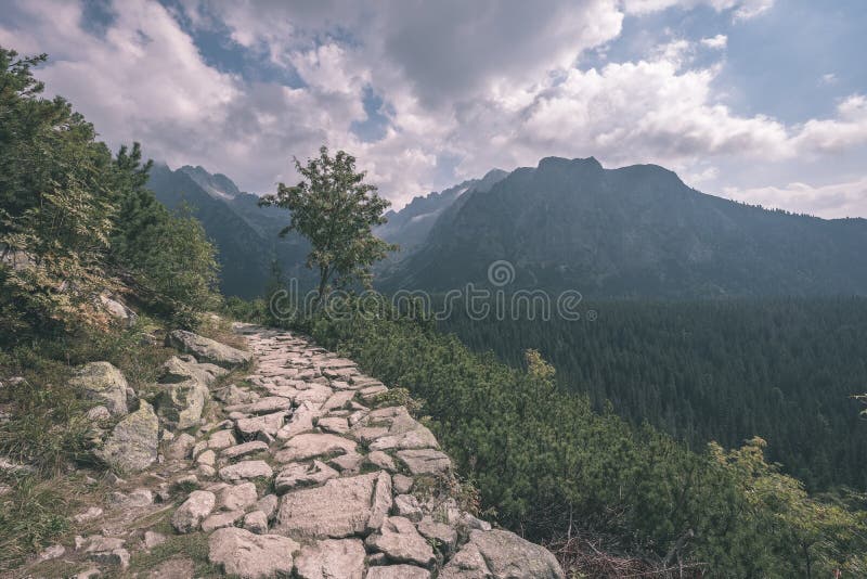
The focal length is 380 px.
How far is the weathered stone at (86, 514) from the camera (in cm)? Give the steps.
Endpoints: (73, 519), (103, 510)
Actual span ≈ 33.2 cm
Apparent span = √((103 − 73)² + (519 − 510)²) = 31 px
Distance = focal length × actual span / apparent span = 380 × 33.2 / 31 = 407.0 cm
